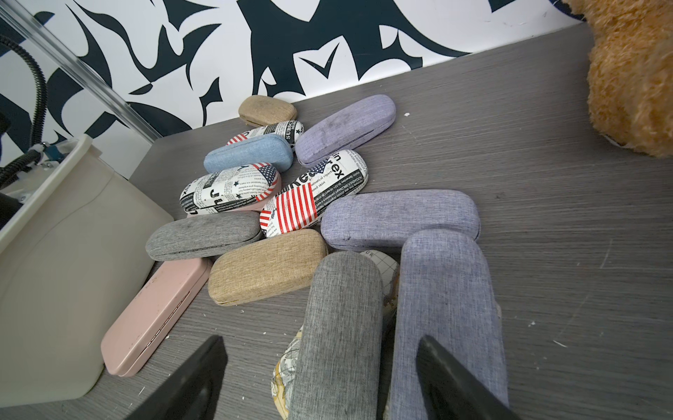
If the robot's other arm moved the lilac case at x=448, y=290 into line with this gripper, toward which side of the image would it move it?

left

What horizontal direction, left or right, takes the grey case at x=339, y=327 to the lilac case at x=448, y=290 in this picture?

right

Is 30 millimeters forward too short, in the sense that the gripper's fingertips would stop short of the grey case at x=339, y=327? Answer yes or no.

yes

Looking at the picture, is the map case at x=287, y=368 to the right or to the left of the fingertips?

left

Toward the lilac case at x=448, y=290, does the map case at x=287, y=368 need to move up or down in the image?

up

